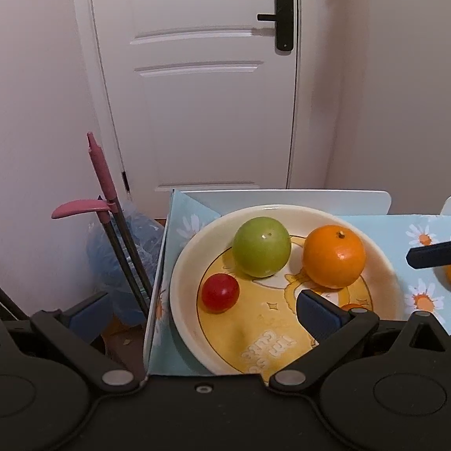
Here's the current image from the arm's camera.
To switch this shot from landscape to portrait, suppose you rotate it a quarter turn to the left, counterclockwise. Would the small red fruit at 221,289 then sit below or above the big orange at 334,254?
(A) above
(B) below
B
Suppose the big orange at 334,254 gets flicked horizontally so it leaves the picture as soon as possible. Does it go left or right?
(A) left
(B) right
B
